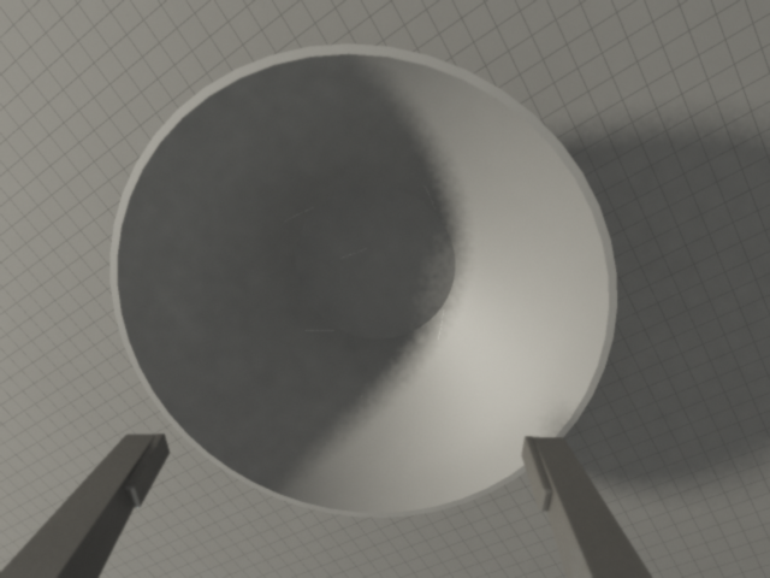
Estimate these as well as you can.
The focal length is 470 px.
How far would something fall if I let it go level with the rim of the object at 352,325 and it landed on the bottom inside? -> 2.2 in
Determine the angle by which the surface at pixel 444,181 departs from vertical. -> 42°
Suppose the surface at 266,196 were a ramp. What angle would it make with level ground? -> 49°
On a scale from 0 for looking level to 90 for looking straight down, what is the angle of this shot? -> 68°
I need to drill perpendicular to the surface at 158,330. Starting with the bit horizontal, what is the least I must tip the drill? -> 28°
